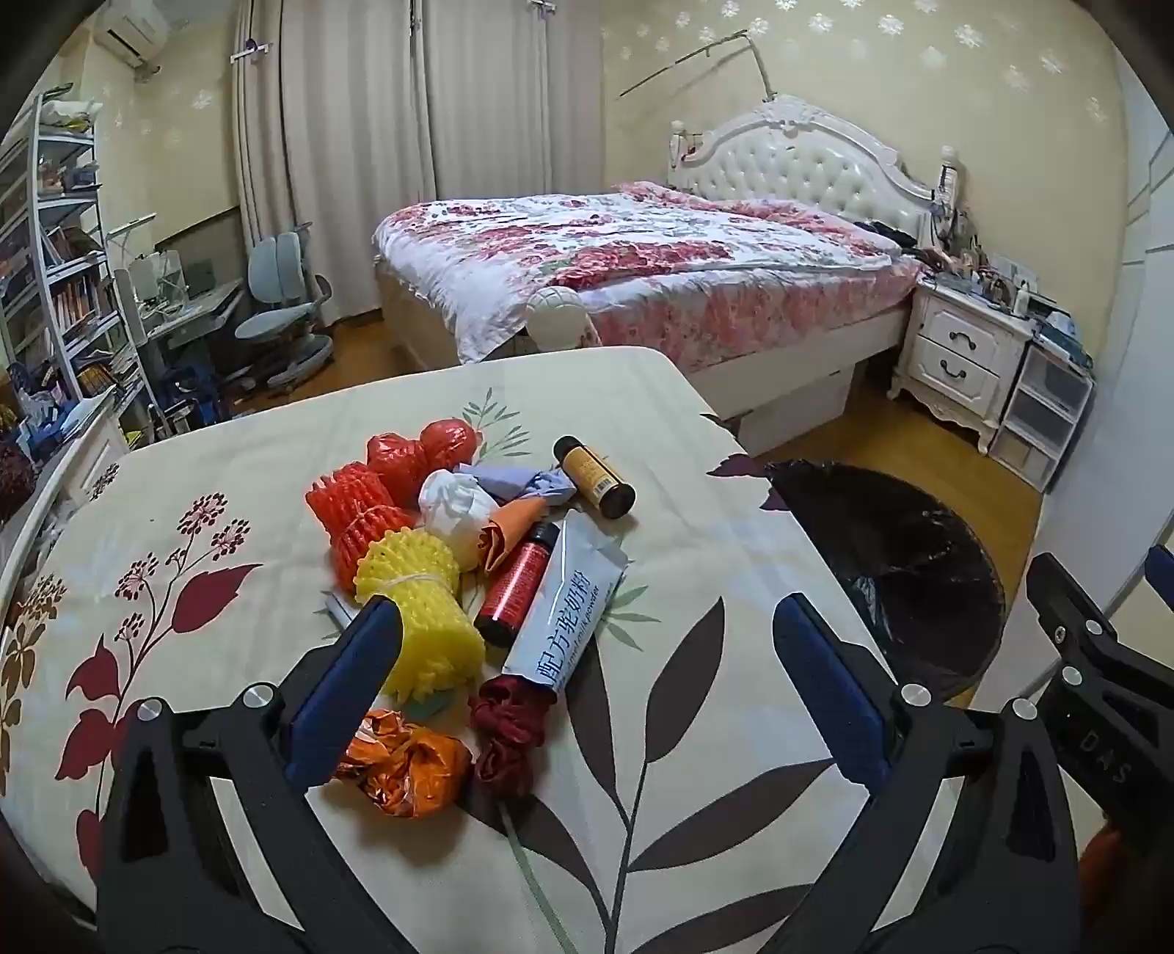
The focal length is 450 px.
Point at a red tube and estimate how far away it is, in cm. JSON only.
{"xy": [514, 588], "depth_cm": 20.4}
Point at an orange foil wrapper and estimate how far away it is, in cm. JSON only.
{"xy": [408, 767], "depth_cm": 13.3}
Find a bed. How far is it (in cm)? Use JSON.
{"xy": [624, 272], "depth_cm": 75.0}
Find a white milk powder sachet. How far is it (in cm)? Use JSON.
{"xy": [569, 610], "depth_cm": 19.0}
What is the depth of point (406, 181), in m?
2.192
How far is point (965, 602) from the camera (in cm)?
29.8
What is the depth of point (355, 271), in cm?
235.6
